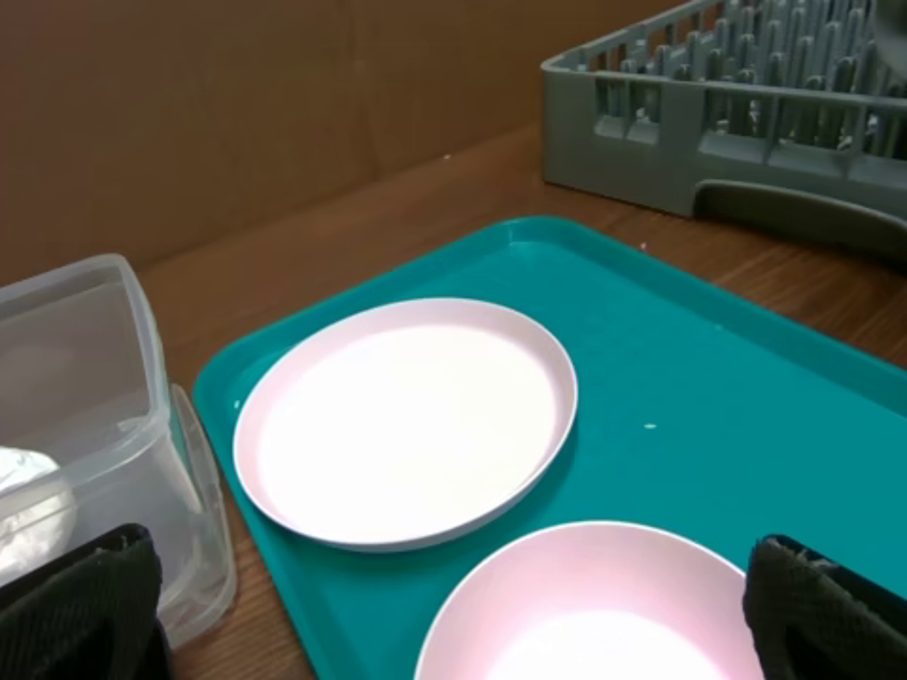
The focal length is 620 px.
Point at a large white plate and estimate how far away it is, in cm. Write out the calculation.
Location: (409, 414)
Edge pixels: (240, 481), (572, 370)
Size in pixels = √((572 - 240)² + (481 - 370)²) = 350 px
Actual size ≈ 18.3 cm
Depth = focal length · actual size / size in pixels = 620 · 18.3 / 350 = 32.4 cm
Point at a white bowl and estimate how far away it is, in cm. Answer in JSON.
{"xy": [601, 601], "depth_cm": 22.7}
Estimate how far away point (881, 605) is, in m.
0.070
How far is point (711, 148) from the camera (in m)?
0.455
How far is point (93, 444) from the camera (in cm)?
36.9
